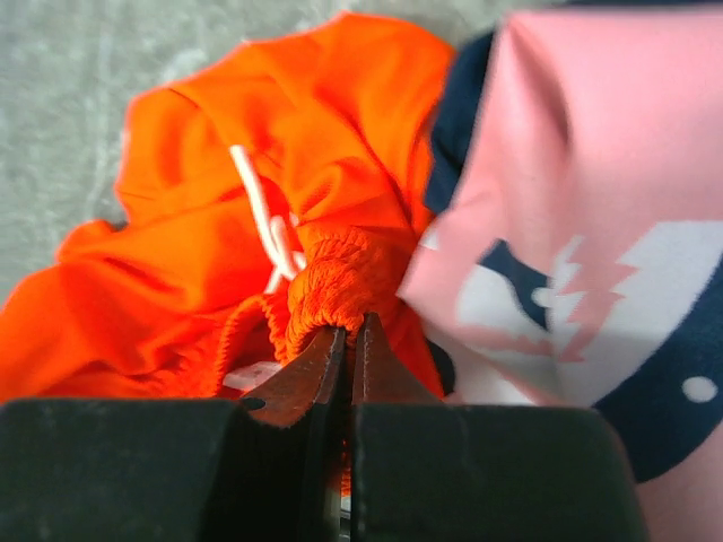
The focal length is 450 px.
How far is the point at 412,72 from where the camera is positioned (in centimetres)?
20.0

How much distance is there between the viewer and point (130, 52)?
1.015 feet

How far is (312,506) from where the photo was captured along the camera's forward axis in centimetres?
6.5

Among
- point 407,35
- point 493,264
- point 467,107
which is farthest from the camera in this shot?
point 407,35

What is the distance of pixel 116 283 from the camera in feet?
0.89

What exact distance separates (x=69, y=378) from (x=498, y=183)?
0.28 metres

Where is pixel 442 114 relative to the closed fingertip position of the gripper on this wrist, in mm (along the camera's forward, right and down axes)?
(1, 30, -71)

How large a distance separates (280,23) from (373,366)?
24.1 cm

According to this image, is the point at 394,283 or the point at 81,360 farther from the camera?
the point at 81,360

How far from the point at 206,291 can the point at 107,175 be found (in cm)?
16.3

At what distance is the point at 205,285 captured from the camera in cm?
24.9

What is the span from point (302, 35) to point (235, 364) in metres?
0.18

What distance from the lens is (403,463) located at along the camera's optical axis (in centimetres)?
3.1

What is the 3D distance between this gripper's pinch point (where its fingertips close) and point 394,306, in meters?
0.02

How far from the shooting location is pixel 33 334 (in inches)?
10.15

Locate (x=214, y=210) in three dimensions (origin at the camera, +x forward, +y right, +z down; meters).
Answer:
(0.244, -0.086, -0.032)

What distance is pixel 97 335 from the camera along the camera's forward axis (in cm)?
26.2

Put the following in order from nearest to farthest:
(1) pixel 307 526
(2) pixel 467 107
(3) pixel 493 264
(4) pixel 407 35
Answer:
(1) pixel 307 526 → (3) pixel 493 264 → (2) pixel 467 107 → (4) pixel 407 35

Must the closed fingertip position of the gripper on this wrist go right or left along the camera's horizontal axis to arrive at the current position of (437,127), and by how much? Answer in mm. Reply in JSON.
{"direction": "right", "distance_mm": 29}

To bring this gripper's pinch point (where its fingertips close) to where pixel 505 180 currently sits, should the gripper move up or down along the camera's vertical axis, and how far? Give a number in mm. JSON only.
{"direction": "up", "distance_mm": 38}

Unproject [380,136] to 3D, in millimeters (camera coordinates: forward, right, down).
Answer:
(196, 4, -59)

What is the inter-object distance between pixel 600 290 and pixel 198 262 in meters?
0.22

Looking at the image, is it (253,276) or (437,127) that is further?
(253,276)

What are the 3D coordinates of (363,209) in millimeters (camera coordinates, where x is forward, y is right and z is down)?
(181, -3, -24)

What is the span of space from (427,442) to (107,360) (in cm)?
28.3

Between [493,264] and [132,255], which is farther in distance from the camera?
[132,255]

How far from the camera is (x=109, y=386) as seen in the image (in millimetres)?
270
